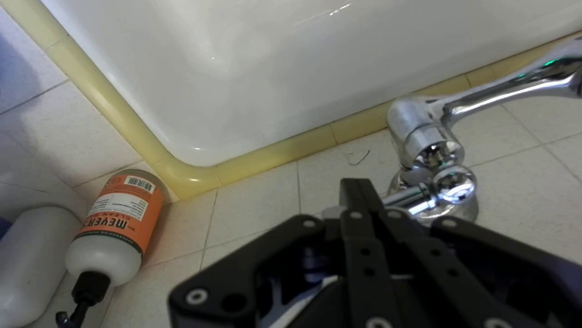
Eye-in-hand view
**From the camera's viewpoint, is the surface at (86, 264) closer in than the surface at (37, 146)?**
yes

**Point to a soap bottle.**
(122, 210)

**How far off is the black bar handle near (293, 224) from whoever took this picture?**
can't see any black bar handle

